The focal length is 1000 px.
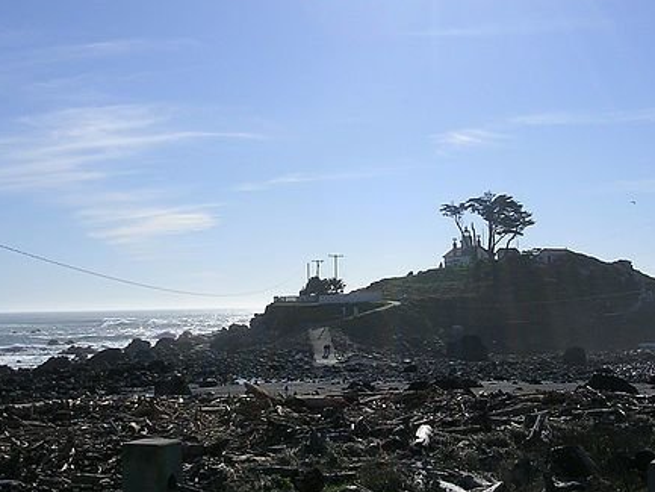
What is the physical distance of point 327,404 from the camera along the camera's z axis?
27138mm

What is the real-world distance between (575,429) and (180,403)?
45.8 ft

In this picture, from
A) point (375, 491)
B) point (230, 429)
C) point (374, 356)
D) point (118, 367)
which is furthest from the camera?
point (374, 356)

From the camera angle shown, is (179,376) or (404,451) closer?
(404,451)

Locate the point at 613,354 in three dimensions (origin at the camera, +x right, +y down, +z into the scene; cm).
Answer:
(2223, 848, 7696)

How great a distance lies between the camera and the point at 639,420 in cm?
2149

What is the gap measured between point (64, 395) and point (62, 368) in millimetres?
19411

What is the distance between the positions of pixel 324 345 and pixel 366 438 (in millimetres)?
51233

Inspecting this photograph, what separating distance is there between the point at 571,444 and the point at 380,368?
122ft

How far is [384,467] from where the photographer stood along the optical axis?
15.6m

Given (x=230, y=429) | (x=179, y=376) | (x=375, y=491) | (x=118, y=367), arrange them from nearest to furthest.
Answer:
(x=375, y=491) < (x=230, y=429) < (x=179, y=376) < (x=118, y=367)

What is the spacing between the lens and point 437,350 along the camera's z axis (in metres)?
76.7

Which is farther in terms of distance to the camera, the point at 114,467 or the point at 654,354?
the point at 654,354

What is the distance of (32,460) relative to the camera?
659 inches

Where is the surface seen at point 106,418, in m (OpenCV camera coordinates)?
(-5.43, 4.26, 24.93)

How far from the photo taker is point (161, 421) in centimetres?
2376

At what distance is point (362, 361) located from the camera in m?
60.6

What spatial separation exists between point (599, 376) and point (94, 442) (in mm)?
19398

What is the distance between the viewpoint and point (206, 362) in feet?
199

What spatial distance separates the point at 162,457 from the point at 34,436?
42.5ft

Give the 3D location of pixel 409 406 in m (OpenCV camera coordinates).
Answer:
(2.21, 4.33, 26.93)

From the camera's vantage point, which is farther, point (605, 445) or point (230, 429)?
point (230, 429)

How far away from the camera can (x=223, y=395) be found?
34.0m
